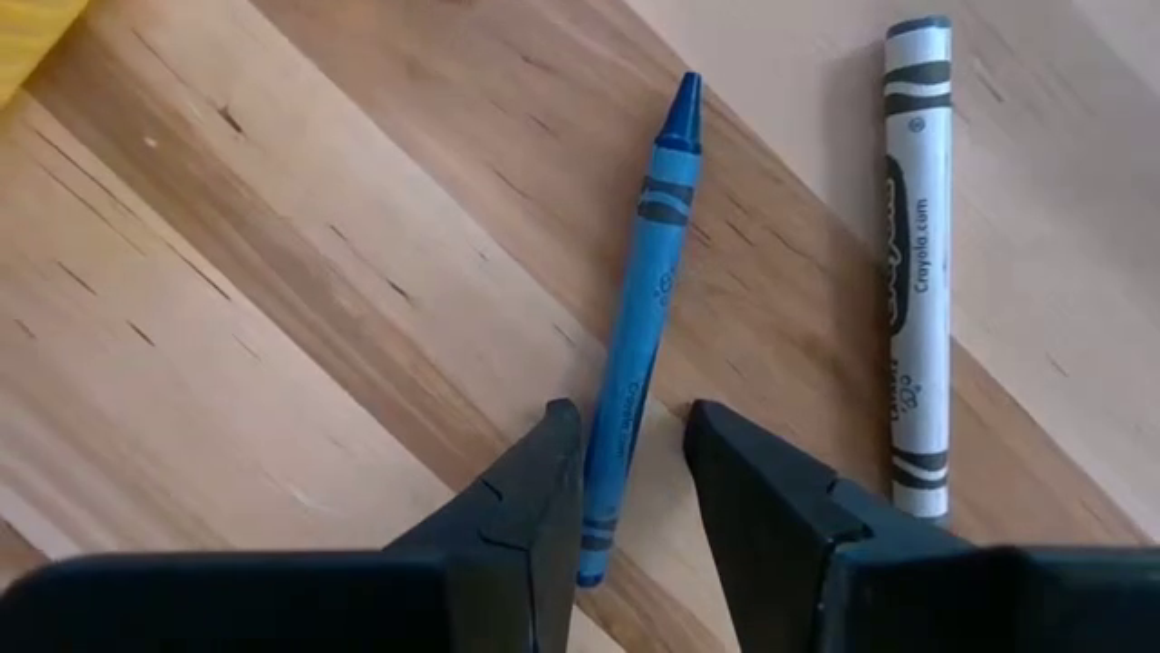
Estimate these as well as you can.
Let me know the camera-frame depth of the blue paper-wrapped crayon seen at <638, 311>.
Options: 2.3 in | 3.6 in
3.6 in
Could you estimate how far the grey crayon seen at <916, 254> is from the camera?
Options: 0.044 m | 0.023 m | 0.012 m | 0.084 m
0.084 m
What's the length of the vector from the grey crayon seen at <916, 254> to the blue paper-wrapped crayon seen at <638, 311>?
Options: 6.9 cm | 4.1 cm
4.1 cm
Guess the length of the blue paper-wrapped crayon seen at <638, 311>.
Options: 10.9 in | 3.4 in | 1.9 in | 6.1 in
3.4 in
